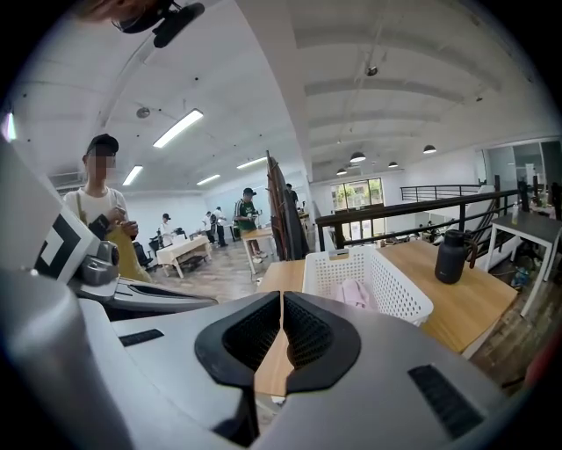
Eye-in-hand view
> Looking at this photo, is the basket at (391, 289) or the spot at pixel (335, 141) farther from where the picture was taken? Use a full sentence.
Of the basket at (391, 289) and the spot at pixel (335, 141), the camera is farther from the spot at pixel (335, 141).
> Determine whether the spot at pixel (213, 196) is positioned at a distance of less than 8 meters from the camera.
yes
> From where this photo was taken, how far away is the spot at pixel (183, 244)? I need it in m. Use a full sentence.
The spot at pixel (183, 244) sits 2.81 meters from the camera.
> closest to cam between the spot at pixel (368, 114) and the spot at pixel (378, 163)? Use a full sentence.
Comparing the spot at pixel (368, 114) with the spot at pixel (378, 163), the nearer to the camera is the spot at pixel (368, 114).
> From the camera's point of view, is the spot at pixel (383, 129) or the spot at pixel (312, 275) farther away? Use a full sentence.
Between the spot at pixel (312, 275) and the spot at pixel (383, 129), the more distant from the lens is the spot at pixel (383, 129).
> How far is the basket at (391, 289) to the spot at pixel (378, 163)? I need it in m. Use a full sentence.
Measured point to point, the basket at (391, 289) and the spot at pixel (378, 163) are 7.67 meters apart.
